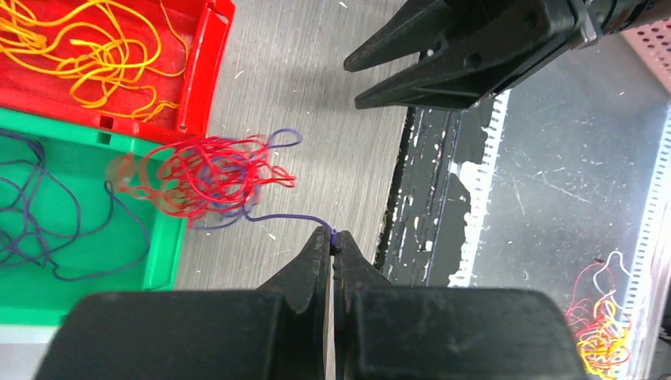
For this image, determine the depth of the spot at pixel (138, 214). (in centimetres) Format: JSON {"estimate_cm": 28.0}
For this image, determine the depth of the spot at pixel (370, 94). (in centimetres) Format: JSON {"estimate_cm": 22.1}
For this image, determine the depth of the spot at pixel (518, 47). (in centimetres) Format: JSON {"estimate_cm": 15.9}
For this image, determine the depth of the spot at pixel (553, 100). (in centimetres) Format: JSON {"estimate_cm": 44.9}
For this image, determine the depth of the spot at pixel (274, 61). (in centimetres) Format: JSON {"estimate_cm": 31.2}
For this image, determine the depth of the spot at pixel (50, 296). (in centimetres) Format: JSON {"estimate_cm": 21.5}
